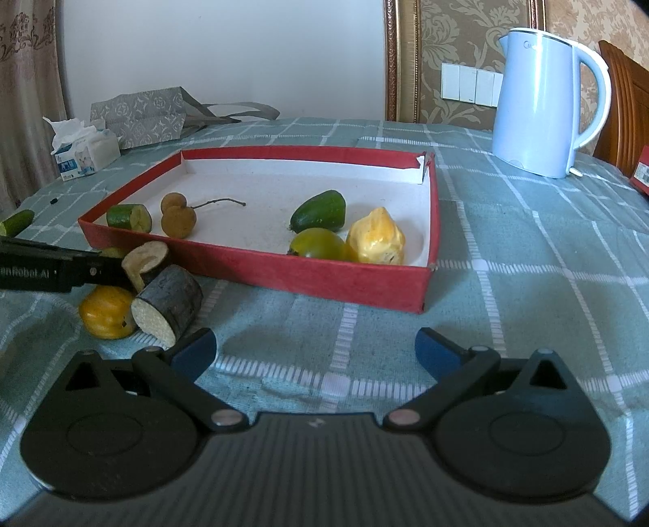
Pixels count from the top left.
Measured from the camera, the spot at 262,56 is 0.70 m away.
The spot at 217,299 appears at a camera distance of 0.19 m.
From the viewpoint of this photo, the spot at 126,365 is 0.08 m away.
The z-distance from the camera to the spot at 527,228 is 0.24 m.
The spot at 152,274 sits 0.17 m from the camera.
